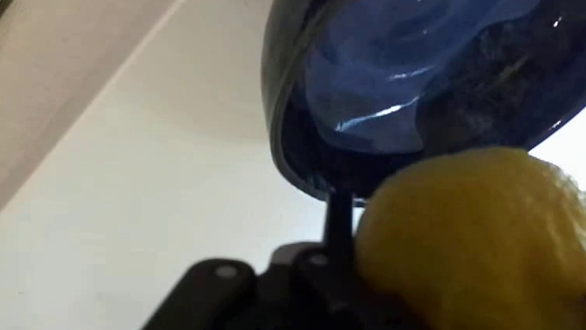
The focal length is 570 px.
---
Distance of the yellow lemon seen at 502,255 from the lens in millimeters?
113 millimetres
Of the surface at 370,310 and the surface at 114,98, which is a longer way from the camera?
The surface at 114,98
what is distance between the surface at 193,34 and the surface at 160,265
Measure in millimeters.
199 millimetres
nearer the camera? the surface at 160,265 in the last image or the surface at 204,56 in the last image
The surface at 204,56 in the last image
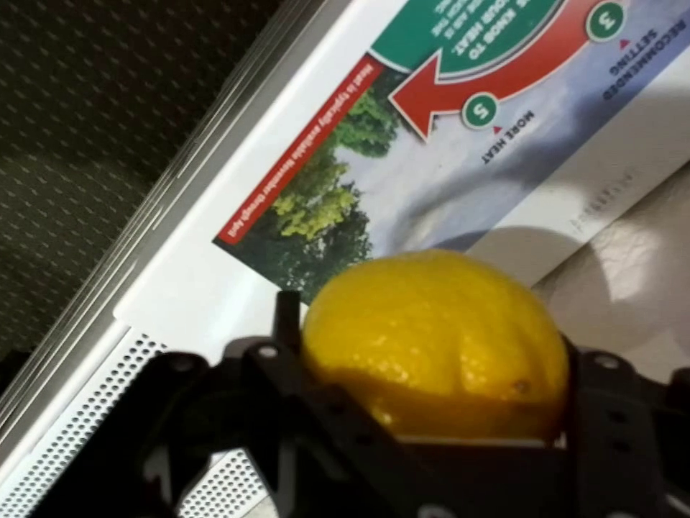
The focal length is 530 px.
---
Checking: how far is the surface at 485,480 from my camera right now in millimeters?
90 millimetres
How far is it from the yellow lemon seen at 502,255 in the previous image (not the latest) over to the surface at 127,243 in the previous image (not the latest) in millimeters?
294 millimetres
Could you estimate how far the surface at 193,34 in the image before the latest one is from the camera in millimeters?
252 millimetres
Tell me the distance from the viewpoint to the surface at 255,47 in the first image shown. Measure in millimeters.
268 millimetres
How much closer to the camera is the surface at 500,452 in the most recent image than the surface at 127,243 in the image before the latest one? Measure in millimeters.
270 millimetres
